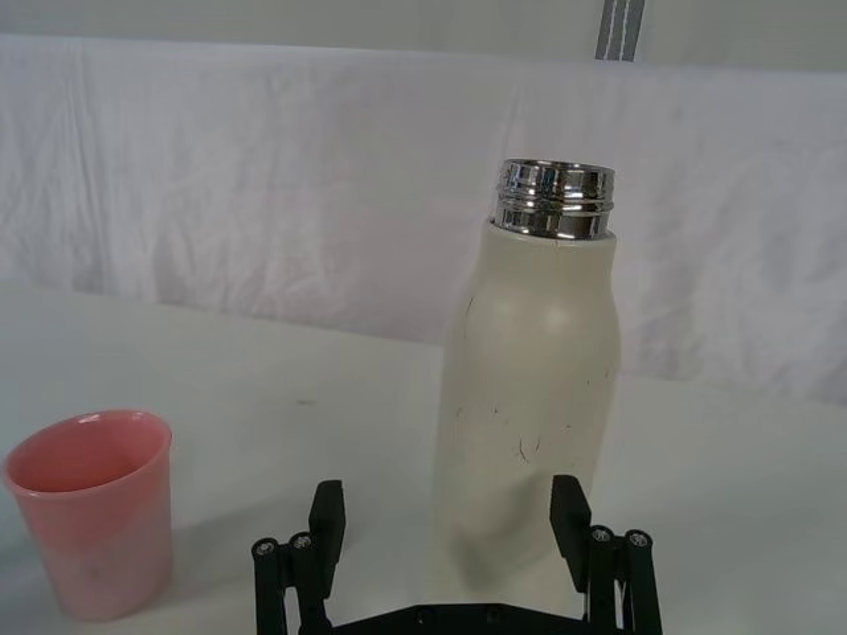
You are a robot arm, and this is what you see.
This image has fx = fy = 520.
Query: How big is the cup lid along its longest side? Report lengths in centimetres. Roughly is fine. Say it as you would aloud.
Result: Ten centimetres.
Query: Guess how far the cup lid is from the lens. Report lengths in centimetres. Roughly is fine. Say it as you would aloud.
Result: Twenty-two centimetres.
